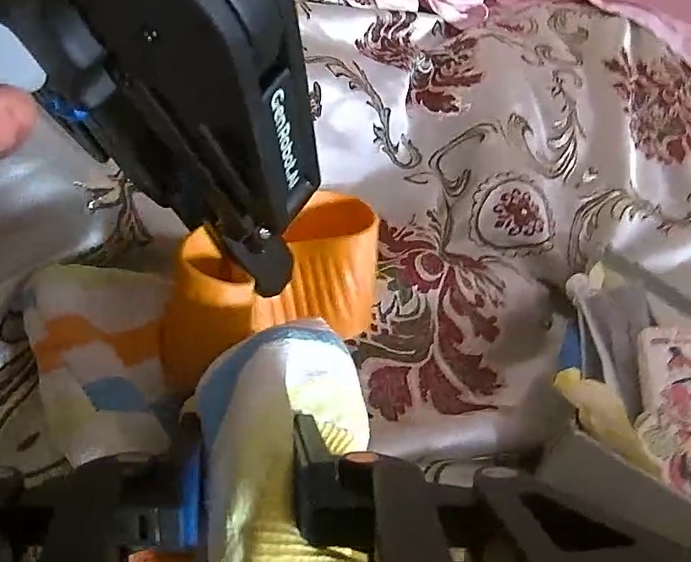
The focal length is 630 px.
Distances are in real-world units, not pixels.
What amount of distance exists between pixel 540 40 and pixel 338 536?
633mm

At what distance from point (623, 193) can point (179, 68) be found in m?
0.455

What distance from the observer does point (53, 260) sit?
0.190 meters

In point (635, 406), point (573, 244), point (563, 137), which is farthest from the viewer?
point (563, 137)

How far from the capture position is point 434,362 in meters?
0.298

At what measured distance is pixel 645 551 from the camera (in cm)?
6.7

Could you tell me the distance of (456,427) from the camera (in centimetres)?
26.7

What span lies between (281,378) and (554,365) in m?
0.263

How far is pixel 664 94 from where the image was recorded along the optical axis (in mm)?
579

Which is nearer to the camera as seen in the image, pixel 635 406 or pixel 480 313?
pixel 635 406

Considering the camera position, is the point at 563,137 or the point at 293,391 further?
the point at 563,137

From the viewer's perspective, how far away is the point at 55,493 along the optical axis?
0.256 ft

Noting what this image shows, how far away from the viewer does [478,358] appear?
0.319 meters

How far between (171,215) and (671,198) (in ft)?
1.482

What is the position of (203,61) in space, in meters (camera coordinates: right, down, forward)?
(-0.025, -0.040, 0.107)

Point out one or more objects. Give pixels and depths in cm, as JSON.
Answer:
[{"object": "striped cloth", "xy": [281, 396], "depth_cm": 12.1}, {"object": "orange cup", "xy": [336, 252], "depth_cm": 22.7}]

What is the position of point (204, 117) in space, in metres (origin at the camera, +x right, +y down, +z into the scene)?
(-0.029, -0.034, 0.125)

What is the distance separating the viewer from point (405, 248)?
0.335 m
